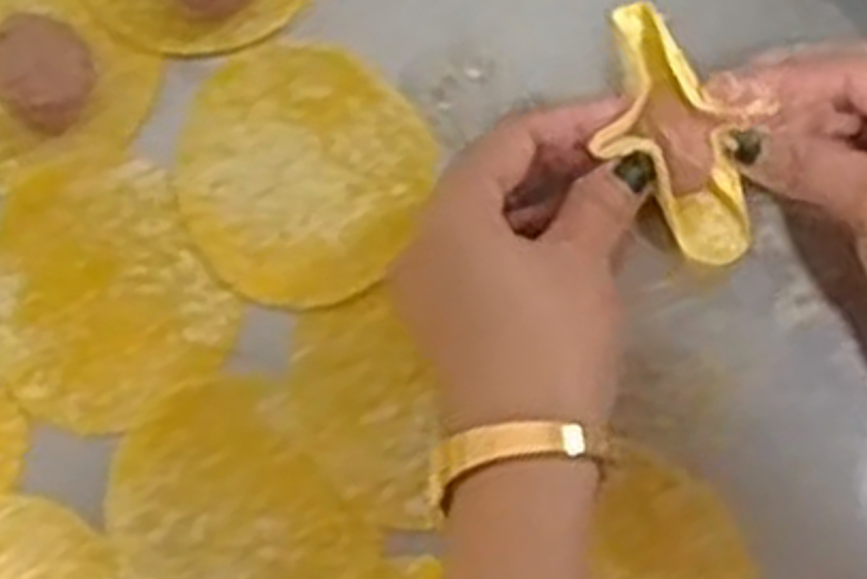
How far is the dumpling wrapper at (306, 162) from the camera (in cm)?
50.9
